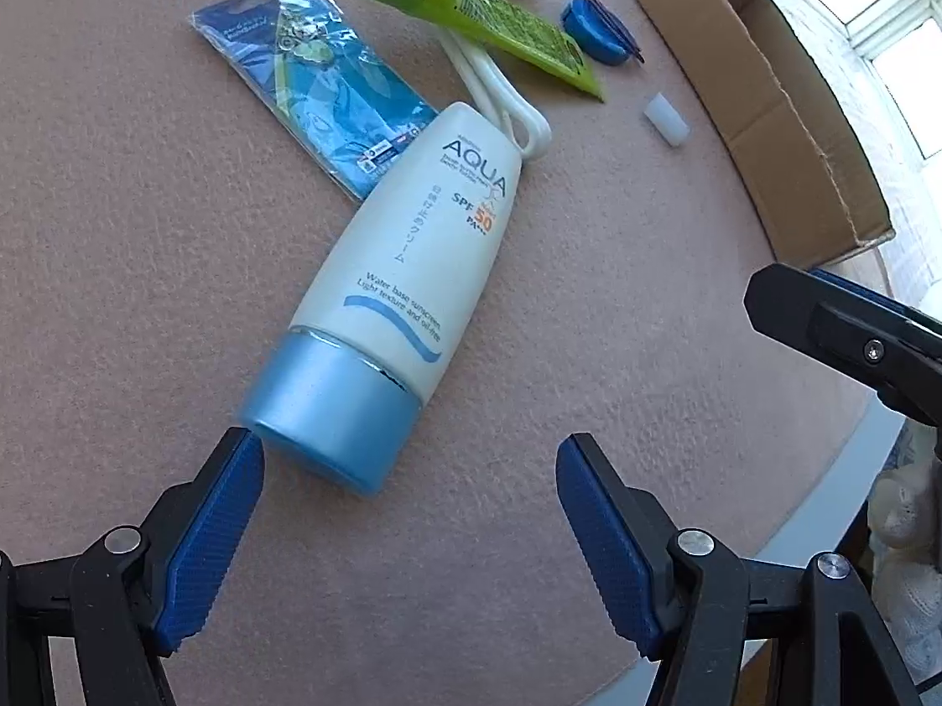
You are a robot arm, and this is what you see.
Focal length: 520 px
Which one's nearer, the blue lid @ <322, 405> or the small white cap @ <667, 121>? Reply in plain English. Looks like the blue lid.
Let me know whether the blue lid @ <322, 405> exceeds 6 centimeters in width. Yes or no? No.
